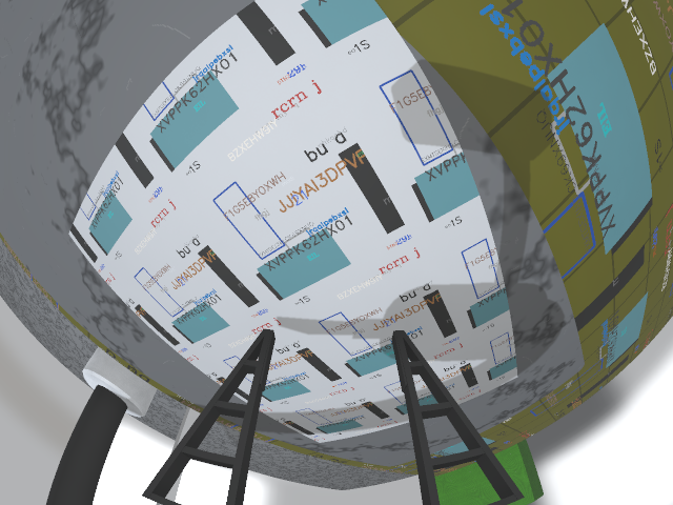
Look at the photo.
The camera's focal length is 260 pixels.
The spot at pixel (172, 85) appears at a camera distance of 7.8 centimetres.
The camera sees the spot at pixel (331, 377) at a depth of 16.4 centimetres.
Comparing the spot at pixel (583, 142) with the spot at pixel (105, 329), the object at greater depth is the spot at pixel (105, 329).
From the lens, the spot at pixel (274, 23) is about 6.8 centimetres away.
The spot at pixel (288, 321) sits 13.7 centimetres from the camera.
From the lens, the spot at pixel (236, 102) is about 8.4 centimetres away.
